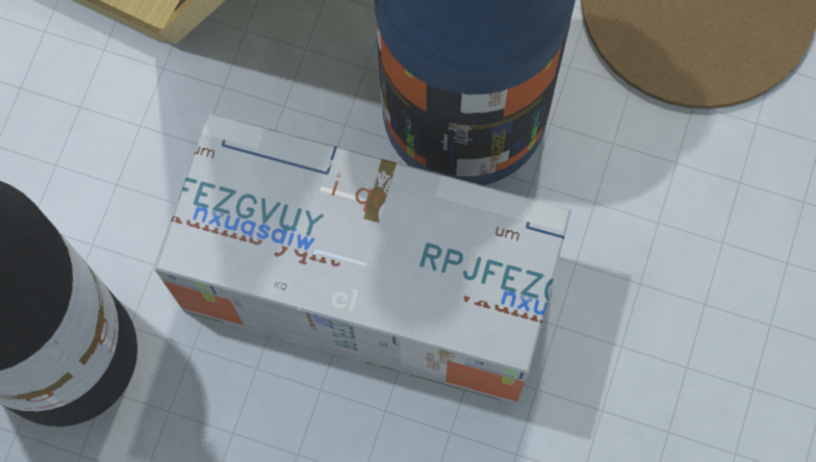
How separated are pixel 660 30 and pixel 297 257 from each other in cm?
19.8

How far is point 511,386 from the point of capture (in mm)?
555

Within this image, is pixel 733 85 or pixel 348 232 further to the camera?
pixel 733 85

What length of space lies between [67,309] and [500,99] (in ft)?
0.54

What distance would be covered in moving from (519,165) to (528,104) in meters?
0.07

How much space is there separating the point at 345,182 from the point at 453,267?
5.0 centimetres

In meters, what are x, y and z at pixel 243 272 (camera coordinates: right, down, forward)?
(-0.059, 0.015, 0.534)

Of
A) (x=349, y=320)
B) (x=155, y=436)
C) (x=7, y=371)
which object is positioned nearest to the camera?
(x=7, y=371)

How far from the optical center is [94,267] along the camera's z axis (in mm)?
607

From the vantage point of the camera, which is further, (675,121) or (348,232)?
(675,121)

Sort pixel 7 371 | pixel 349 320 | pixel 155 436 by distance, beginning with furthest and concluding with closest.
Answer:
1. pixel 155 436
2. pixel 349 320
3. pixel 7 371

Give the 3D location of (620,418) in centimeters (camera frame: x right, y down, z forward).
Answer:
(8.4, 7.4, 58.8)

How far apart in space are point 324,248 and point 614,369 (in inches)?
5.32

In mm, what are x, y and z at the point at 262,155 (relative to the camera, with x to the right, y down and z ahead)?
(-53, -28, 546)

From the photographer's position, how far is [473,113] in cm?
53.0

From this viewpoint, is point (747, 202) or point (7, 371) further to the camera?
point (747, 202)

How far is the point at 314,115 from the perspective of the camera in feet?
2.05

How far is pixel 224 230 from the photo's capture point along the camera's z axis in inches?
21.18

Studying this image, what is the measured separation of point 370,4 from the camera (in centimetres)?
63.7

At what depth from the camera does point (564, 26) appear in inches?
19.68

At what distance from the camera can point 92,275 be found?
529 mm

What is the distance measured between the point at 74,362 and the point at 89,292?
2.6cm

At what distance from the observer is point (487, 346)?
1.724ft
